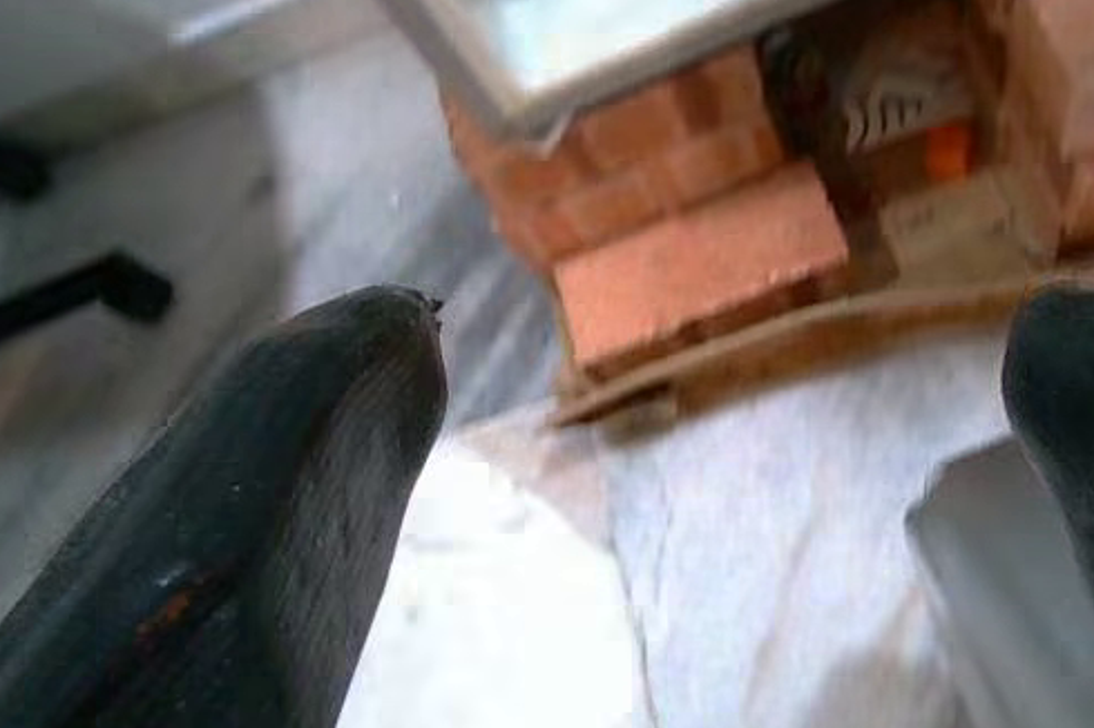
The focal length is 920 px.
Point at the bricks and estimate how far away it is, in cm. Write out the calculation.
Position in the image: (691, 271)
Opposite edges: (567, 327), (836, 217)
Apparent span = √((836 - 567)² + (327 - 217)²) = 291 px
True span ≈ 20.3 cm
Distance from the camera = focal length × true span / apparent span = 920 × 20.3 / 291 = 64.2 cm
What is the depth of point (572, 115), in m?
0.552
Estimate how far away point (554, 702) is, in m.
0.596
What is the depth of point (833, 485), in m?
0.607
